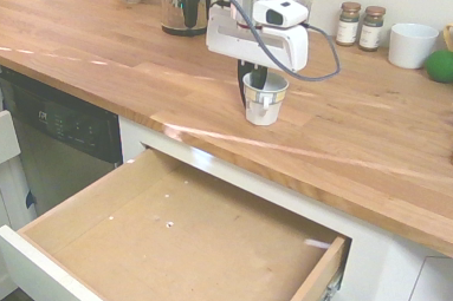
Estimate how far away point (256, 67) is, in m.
0.829
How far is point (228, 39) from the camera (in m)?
0.839
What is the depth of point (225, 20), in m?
0.828
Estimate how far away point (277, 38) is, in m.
0.770
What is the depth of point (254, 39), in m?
0.802
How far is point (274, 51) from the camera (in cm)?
77.9
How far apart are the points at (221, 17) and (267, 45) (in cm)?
10.6
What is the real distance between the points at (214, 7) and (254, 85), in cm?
16.2
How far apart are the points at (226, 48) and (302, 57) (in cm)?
14.9
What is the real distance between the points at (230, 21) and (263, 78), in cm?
11.7
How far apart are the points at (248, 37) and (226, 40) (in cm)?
5.0
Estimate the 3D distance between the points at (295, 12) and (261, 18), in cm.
5.3
